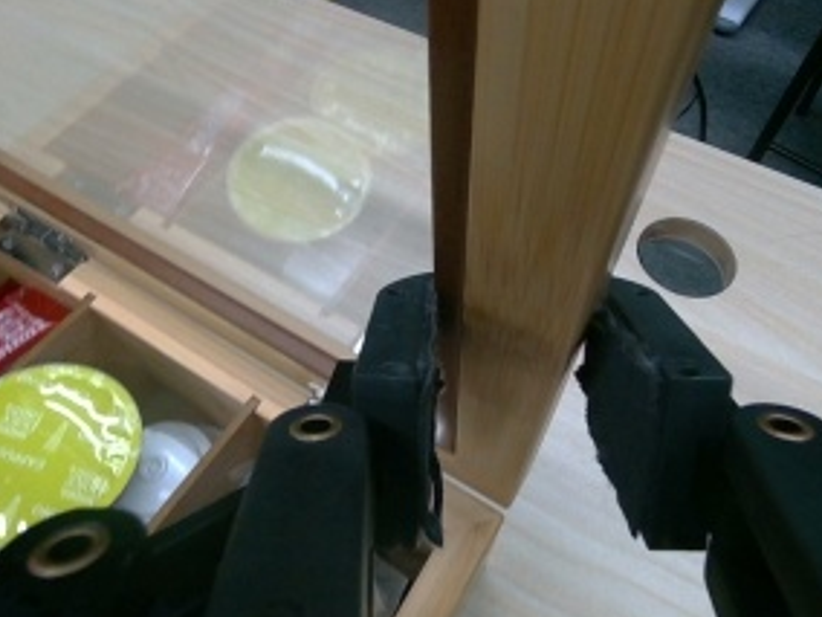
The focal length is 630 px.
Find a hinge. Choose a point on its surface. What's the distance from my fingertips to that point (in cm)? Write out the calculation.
Where the fingertips would meet: pixel (505, 320), depth ≈ 11.2 cm
Hinge: pixel (30, 238), depth ≈ 21.9 cm
Ahead = object depth - fingertip depth = 21.9 - 11.2 = 10.7 cm
Right of the fingertips ≈ -15.8 cm
Down from the fingertips ≈ -2.2 cm
Straight-line distance = √(ahead² + right² + down²) = √(10.7² + (-15.8)² + (-2.2)²) = 19.2 cm
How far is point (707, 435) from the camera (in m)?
0.075
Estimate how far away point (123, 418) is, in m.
0.188
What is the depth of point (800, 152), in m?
1.264
